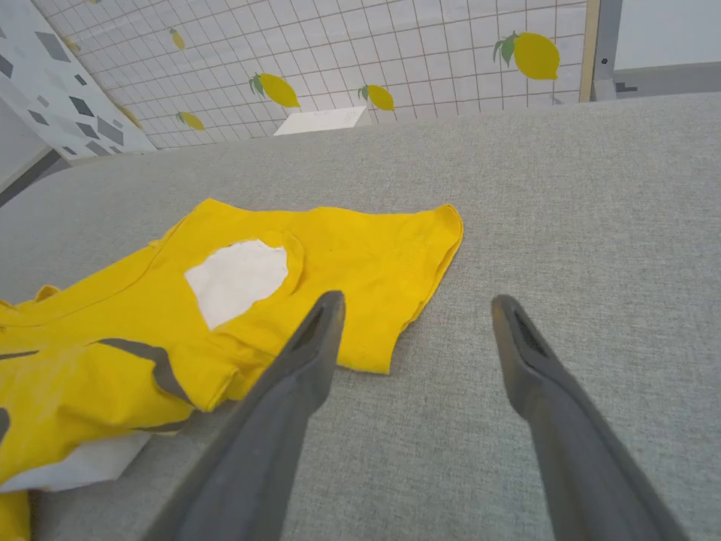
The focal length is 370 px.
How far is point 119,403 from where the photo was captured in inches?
6.08

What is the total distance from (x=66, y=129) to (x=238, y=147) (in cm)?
135.8

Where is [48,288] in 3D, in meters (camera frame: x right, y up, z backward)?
(-0.238, -0.014, -0.306)

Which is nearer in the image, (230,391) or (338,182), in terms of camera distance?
(230,391)

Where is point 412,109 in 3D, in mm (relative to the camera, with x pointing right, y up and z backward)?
(120, 368, -835)

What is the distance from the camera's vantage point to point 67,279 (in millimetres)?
321

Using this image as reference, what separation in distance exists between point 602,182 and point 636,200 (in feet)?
0.074

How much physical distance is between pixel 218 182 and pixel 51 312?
0.158 metres

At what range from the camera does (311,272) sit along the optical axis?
225mm

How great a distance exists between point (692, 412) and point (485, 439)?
77 mm

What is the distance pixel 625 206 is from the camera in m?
0.188

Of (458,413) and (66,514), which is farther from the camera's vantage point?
(66,514)

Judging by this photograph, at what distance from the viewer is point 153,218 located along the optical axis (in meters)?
0.341

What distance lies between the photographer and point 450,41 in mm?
693

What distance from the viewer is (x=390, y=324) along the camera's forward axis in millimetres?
177

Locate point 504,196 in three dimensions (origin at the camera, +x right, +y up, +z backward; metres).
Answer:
(0.090, 0.046, -0.222)

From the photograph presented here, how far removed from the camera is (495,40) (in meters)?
0.663

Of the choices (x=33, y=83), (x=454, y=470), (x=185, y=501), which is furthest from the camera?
(x=33, y=83)

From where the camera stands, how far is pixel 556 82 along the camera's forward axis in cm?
67.5

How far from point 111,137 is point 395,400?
1510 mm

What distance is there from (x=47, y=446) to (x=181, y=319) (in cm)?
8.9

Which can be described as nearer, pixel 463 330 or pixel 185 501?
pixel 185 501

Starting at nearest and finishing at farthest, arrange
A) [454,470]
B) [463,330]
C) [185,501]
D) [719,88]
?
[185,501], [454,470], [463,330], [719,88]
